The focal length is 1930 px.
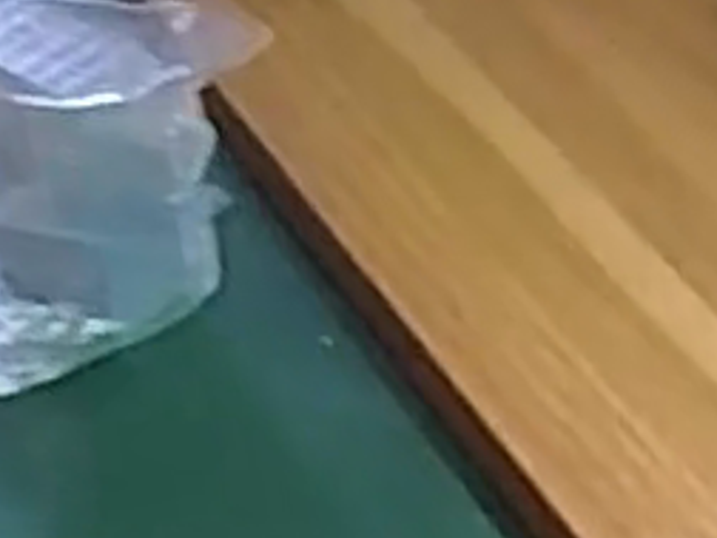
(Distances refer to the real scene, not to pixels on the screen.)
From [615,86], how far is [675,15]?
0.040m

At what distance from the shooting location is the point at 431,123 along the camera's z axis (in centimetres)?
72.1

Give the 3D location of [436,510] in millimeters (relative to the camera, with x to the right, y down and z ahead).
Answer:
(25, 77, 620)

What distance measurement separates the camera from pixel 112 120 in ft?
1.990

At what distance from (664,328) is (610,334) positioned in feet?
0.061

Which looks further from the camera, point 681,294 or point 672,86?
point 672,86

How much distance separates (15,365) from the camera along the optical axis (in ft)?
2.184

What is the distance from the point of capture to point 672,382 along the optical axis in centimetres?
62.3

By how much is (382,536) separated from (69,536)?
10.2cm

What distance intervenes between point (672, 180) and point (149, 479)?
8.97 inches

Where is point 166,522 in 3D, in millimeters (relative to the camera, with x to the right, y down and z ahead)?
(-62, 82, 634)

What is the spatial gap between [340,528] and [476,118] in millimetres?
179

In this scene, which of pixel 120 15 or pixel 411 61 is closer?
pixel 120 15

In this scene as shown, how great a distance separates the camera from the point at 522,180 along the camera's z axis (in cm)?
70.0

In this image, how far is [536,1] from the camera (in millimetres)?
805

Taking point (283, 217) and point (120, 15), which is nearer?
point (120, 15)

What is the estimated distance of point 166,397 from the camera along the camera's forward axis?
665mm

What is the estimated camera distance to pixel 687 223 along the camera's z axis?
708mm

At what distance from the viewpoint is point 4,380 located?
66.6 centimetres

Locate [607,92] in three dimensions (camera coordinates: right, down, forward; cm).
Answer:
(10.0, -7.1, 76.7)

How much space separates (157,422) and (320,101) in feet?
0.484
